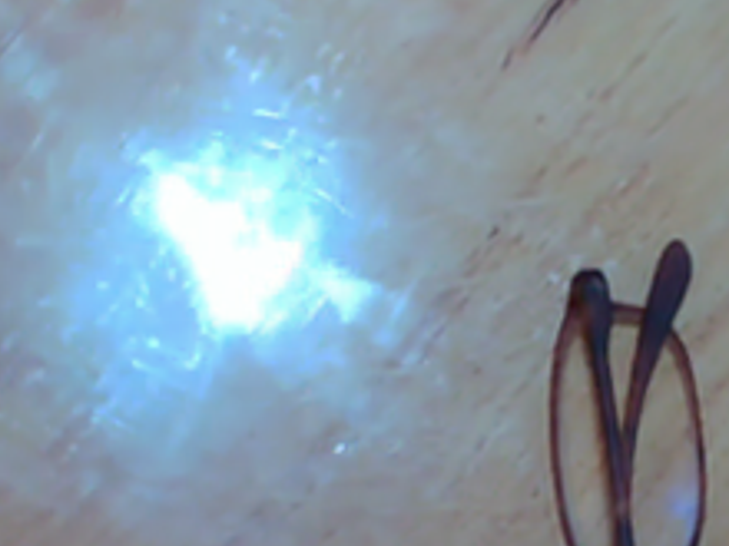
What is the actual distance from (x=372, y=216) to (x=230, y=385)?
0.040 meters

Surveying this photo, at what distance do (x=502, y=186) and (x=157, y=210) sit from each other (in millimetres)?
63

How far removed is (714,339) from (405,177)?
63 mm

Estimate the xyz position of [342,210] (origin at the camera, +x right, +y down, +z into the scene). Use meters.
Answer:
(-0.004, -0.011, 0.273)

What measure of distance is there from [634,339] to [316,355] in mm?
58

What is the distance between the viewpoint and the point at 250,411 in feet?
0.878

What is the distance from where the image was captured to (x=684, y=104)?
276mm

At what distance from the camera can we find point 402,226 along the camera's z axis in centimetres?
27.3

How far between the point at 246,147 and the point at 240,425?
50mm

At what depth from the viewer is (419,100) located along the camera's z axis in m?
0.276

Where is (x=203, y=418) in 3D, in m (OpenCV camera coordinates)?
(-0.029, 0.026, 0.267)

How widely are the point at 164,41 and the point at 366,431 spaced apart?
0.262ft

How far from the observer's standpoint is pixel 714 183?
0.900ft

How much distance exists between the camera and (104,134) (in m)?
0.274

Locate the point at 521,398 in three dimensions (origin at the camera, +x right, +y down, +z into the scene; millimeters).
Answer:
(28, 23, 268)

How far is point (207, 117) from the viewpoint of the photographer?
0.902 feet

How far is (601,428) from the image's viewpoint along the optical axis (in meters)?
0.268

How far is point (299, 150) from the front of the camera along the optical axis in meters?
0.274
